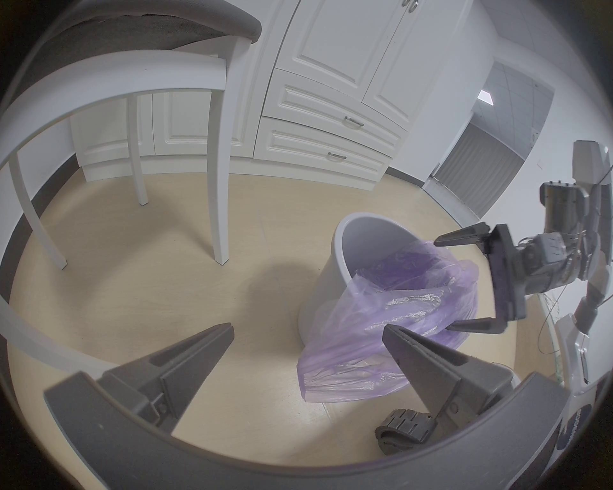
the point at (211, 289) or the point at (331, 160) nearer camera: the point at (211, 289)
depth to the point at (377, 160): 85.0 cm
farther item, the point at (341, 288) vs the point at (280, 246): the point at (280, 246)
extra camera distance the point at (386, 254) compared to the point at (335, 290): 13.9 cm
